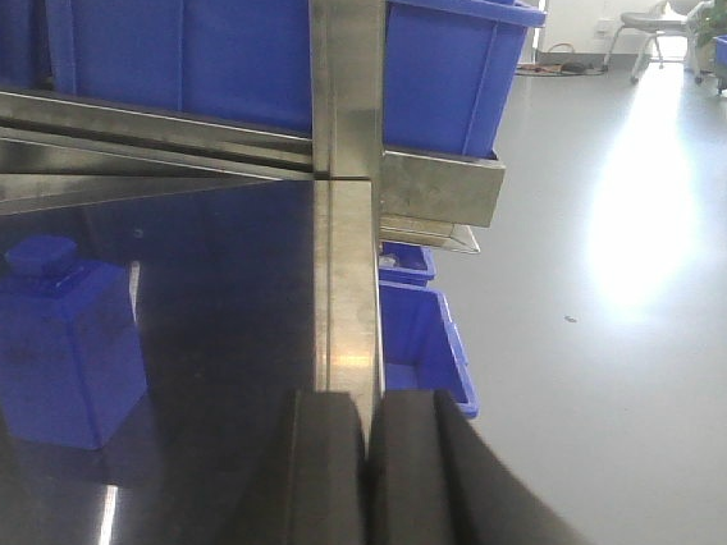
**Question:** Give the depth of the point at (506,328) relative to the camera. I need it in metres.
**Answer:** Looks like 1.633 metres.

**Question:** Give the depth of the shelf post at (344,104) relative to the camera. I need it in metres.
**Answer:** Looks like 0.544 metres.

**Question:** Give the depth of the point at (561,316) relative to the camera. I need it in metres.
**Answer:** Looks like 1.677 metres.

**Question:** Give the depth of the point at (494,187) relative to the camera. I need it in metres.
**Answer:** Looks like 0.627 metres.

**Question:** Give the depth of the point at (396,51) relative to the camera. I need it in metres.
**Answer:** Looks like 0.589 metres.

